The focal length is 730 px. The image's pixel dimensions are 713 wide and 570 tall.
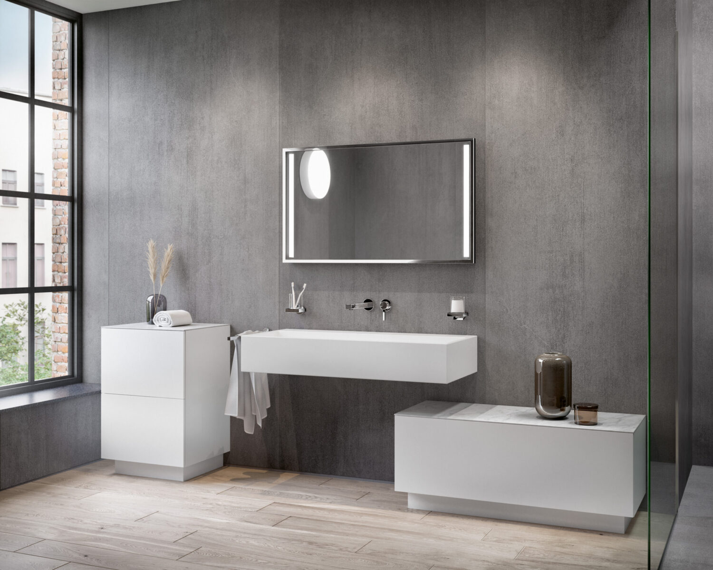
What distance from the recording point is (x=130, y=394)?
432 centimetres

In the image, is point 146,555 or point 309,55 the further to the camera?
point 309,55

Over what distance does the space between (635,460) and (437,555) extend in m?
1.02

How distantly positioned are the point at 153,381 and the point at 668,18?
322 cm

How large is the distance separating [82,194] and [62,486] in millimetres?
1974

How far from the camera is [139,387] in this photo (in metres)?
4.29

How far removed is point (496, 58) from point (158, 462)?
117 inches

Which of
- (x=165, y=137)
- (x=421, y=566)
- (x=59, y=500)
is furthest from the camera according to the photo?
(x=165, y=137)

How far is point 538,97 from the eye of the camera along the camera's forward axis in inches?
155

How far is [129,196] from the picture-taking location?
16.0 feet

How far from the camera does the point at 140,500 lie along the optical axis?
3.90m

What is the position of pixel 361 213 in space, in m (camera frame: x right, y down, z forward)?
(0.03, -0.42, 4.23)

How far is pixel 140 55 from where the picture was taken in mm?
4820

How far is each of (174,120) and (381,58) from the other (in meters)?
1.45

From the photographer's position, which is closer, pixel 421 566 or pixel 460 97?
pixel 421 566

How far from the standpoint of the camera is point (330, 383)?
4.38 metres

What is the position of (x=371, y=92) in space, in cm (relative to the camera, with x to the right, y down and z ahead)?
(9, -112, 425)

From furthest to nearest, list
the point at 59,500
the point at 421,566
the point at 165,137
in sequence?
1. the point at 165,137
2. the point at 59,500
3. the point at 421,566

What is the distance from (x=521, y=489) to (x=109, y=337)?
2534 millimetres

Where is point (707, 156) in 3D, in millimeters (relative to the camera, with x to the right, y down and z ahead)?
(2131, -777, 4430)

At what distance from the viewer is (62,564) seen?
300 cm

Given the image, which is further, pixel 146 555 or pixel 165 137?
pixel 165 137

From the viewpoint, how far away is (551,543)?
3.27 m
